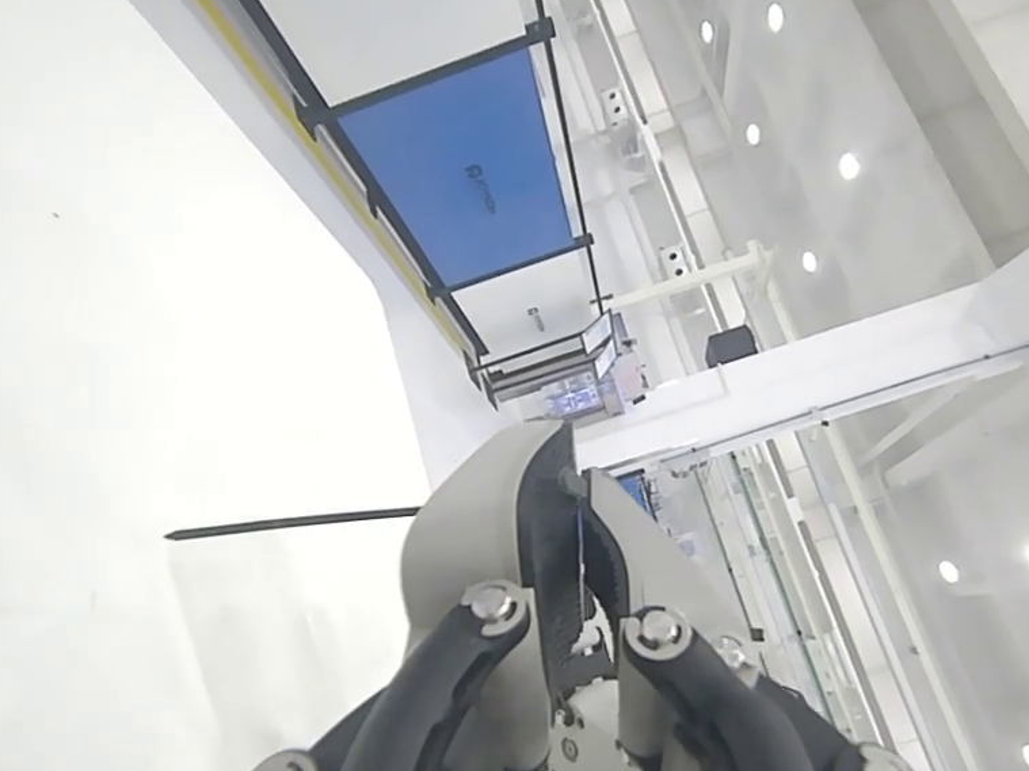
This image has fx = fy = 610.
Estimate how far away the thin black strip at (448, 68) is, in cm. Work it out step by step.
Actual span ≈ 97.3 cm
Edge pixels: (311, 124), (553, 26)
Span in pixels = √((553 − 311)² + (124 − 26)²) = 261 px
Depth = focal length × actual span / span in pixels = 610 × 97.3 / 261 = 227.4 cm
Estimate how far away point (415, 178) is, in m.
2.653
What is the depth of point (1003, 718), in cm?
411.1
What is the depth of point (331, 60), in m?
2.114
